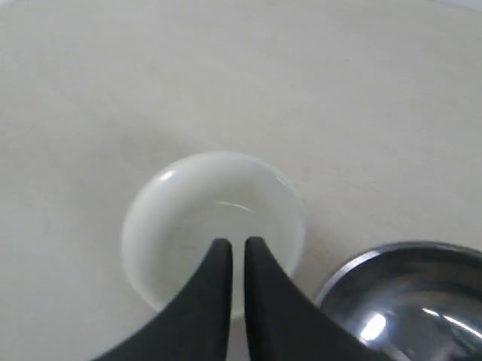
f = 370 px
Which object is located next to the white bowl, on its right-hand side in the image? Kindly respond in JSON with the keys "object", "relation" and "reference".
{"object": "glossy black rounded dish", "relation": "next to", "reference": "white bowl"}
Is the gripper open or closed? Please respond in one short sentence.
The gripper is nearly closed, with only a narrow gap between its fingers.
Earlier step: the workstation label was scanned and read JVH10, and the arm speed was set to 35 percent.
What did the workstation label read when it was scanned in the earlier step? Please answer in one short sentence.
The workstation label read JVH10.
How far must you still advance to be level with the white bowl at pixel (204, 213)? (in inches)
7.0 inches in the pointing direction.
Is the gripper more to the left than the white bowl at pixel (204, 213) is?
no
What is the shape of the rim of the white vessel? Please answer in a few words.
Round, roughly circular
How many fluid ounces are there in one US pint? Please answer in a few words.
16 US fluid ounces
